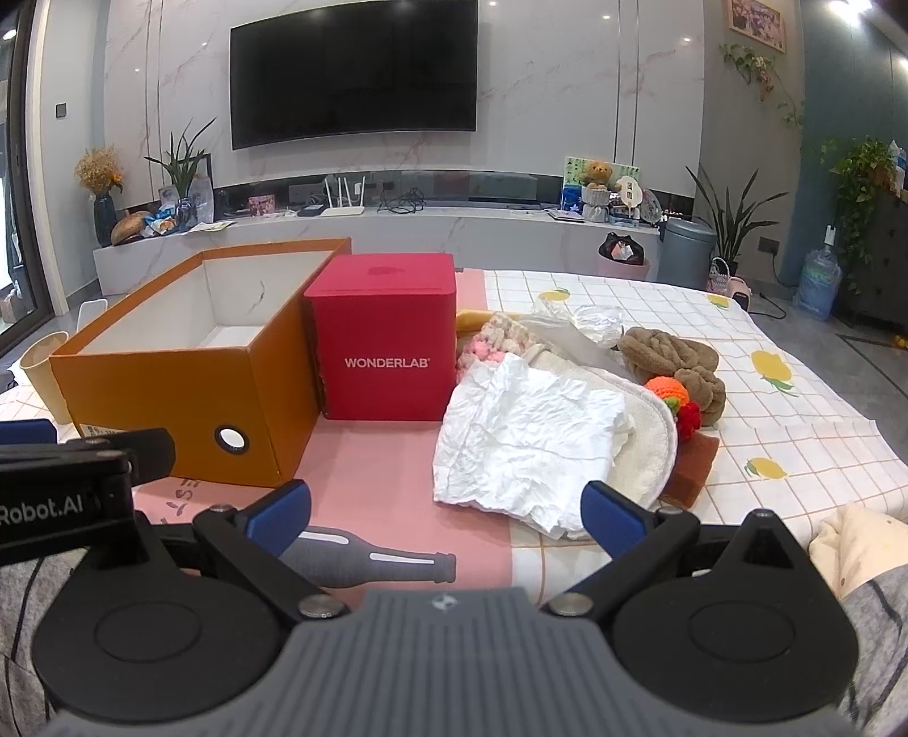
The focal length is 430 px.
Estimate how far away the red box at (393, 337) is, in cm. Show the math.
Actual size ~ 10.9 cm
Endpoints: (316, 337), (455, 337)
Apparent size = 455 - 316 = 139 px
Depth = focal length * actual size / apparent size = 430 * 10.9 / 139 = 33.7 cm
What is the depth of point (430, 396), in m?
0.36
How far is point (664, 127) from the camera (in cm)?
164.3
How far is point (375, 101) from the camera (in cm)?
159.8
